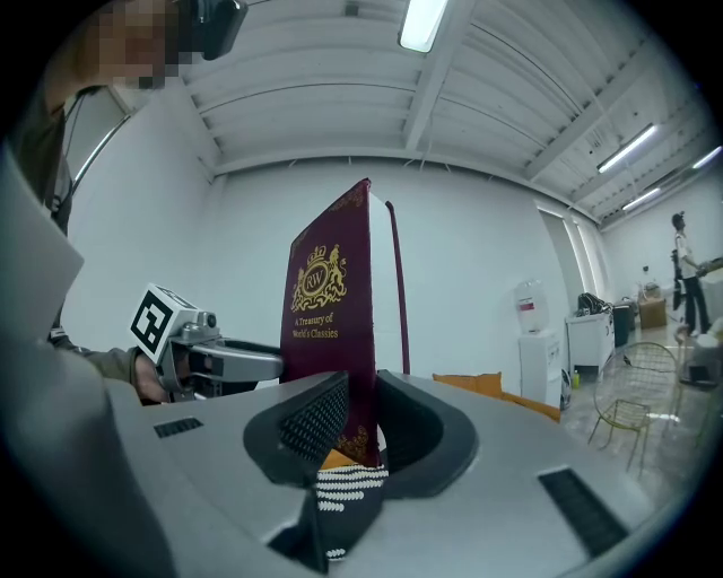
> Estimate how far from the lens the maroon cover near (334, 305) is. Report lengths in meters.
About 0.13 m.
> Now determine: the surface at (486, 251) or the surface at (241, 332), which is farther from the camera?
Farther: the surface at (486, 251)
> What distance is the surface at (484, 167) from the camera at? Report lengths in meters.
1.47 m.
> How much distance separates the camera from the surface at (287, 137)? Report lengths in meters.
1.20 m from the camera.
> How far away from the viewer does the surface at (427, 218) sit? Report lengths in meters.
1.42 m from the camera.
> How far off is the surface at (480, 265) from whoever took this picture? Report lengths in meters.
That's 1.36 m.
